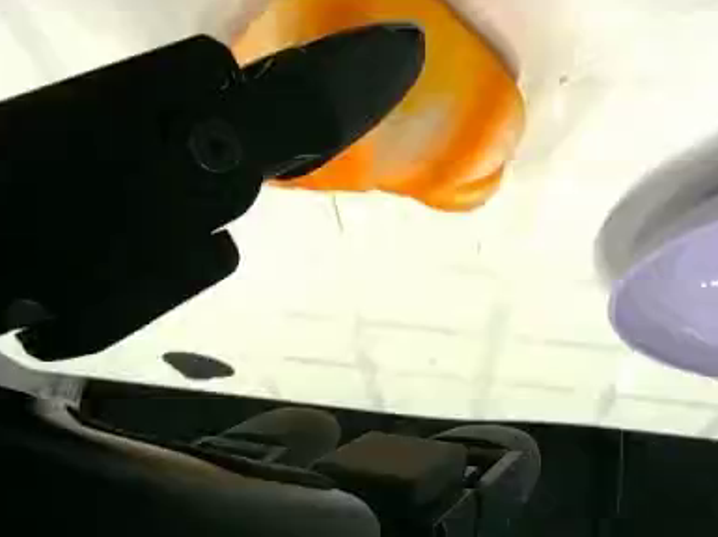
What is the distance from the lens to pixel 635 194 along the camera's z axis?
0.943 ft

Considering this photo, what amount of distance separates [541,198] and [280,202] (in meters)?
0.118

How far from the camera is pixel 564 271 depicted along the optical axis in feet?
1.157

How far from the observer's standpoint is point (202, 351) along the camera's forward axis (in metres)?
0.576

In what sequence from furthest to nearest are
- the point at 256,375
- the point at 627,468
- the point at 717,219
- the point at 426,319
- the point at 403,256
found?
the point at 627,468 → the point at 256,375 → the point at 426,319 → the point at 403,256 → the point at 717,219

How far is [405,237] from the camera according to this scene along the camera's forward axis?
0.352 m

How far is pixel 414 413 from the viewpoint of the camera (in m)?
0.629

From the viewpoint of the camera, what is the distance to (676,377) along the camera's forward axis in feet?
1.483

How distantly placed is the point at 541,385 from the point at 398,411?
16.3 cm

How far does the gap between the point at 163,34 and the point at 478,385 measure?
35.9 cm

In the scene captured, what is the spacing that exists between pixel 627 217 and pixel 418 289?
0.131m

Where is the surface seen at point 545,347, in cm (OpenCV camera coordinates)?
(11.6, 4.9, 44.6)

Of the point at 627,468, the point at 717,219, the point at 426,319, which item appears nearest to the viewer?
the point at 717,219

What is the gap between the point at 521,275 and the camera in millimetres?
364

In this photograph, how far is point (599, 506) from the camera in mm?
874

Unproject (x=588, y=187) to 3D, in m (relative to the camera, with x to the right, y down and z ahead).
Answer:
(0.090, -0.032, 0.288)

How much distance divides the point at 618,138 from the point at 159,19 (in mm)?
159

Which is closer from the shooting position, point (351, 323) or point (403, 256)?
point (403, 256)

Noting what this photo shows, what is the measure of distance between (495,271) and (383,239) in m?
0.059

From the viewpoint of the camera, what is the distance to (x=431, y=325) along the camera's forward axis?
44.6 cm

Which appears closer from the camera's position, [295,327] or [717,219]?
[717,219]

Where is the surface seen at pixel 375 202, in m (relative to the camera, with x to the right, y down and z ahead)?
(0.008, -0.029, 0.328)

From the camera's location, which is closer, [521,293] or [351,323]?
[521,293]
